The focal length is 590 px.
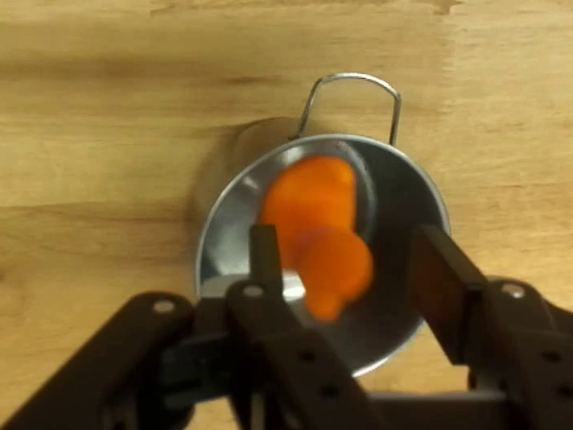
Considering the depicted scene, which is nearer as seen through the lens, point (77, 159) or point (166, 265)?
point (77, 159)

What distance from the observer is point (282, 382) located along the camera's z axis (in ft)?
0.30

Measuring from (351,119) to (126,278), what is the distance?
0.420 ft

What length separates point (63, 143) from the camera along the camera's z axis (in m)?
0.25

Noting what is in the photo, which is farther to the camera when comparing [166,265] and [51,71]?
[166,265]

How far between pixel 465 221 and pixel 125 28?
187 millimetres

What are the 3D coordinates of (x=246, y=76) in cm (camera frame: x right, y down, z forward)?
(-1.8, -6.1, 25.7)

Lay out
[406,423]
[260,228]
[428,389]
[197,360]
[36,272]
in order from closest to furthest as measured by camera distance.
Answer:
1. [406,423]
2. [197,360]
3. [260,228]
4. [36,272]
5. [428,389]

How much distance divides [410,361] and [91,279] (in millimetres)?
172

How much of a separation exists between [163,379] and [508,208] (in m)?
0.24

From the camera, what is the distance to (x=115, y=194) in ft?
0.85

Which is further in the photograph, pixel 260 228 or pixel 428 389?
pixel 428 389

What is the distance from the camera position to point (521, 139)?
0.30 m

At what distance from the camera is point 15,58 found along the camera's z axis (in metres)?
0.23

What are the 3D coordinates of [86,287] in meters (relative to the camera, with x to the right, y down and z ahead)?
(-0.094, 0.034, 0.271)

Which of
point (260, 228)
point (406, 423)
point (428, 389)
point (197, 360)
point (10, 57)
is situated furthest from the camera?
point (428, 389)

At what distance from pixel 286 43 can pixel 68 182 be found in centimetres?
11.3

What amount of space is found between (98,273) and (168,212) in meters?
0.04

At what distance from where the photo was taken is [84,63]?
0.24 metres

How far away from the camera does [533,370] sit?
97mm

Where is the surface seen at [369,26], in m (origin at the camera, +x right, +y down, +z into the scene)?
(0.036, -0.083, 0.262)

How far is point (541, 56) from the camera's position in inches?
11.21

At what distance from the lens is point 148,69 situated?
24.7 cm
